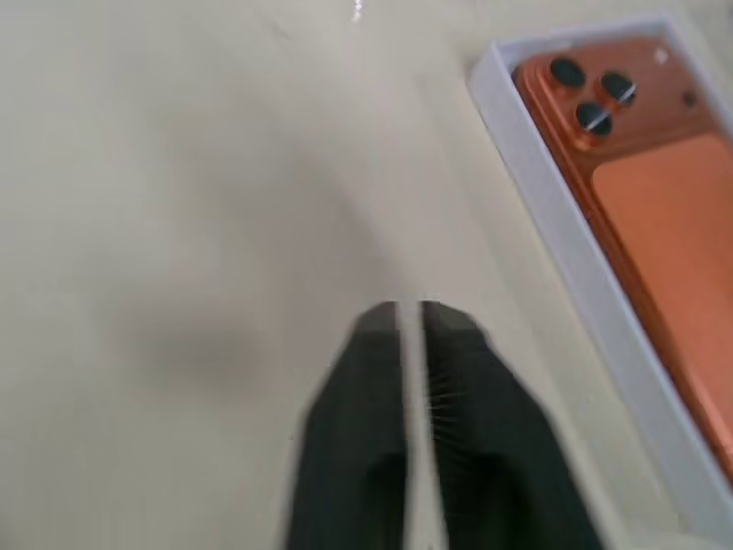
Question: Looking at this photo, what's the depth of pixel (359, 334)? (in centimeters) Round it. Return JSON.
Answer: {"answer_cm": 8}

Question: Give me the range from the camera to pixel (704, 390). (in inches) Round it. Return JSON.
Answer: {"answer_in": 5}

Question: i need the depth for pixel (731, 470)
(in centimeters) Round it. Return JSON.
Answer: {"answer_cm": 13}

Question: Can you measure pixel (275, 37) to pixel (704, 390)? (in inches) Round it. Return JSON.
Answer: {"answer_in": 8}

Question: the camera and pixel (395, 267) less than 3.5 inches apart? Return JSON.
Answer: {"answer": false}

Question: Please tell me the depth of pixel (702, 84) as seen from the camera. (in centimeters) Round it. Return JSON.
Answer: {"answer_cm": 19}

